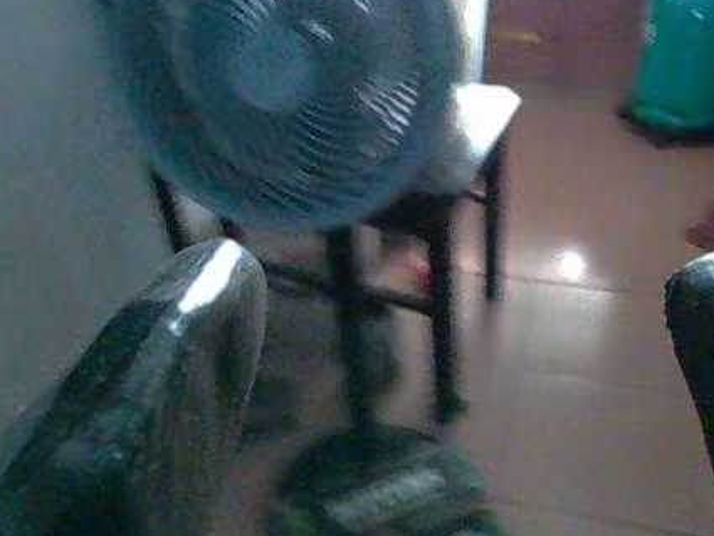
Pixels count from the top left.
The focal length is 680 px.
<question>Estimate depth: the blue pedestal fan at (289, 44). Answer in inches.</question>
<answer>Somewhere near 18in.</answer>
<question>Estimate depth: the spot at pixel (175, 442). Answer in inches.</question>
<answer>Somewhere near 3in.</answer>
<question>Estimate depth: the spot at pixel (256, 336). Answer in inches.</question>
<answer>Somewhere near 4in.</answer>
